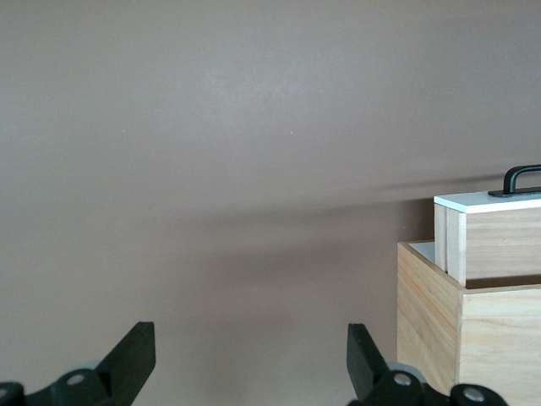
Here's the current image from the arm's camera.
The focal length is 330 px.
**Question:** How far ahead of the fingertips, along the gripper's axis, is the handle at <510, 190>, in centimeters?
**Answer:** 26.6 cm

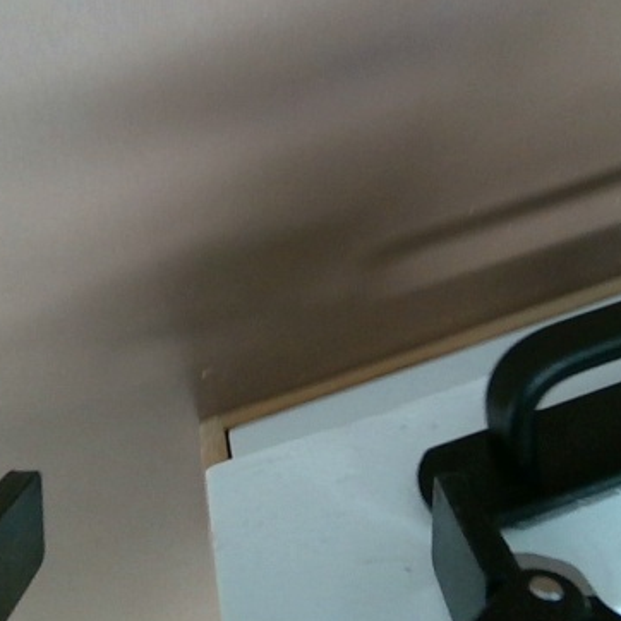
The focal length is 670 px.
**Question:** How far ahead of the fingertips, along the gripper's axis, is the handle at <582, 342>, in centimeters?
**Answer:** 1.1 cm

